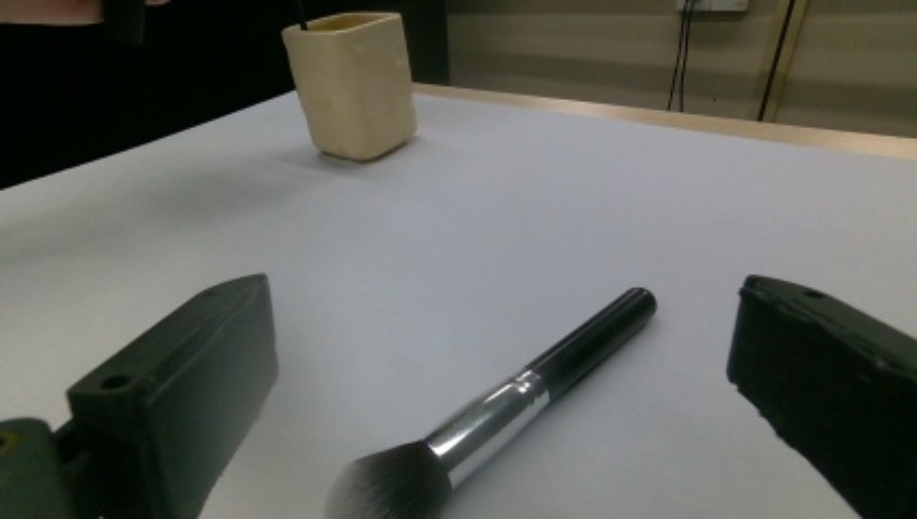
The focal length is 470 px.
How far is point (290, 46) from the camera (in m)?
0.380
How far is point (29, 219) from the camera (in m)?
0.391
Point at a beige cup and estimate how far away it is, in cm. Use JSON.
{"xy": [349, 55], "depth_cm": 36.0}
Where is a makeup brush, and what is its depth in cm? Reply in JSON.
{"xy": [396, 485], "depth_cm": 14.5}
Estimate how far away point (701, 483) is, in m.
0.157
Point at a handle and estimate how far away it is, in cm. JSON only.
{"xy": [593, 340], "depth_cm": 19.7}
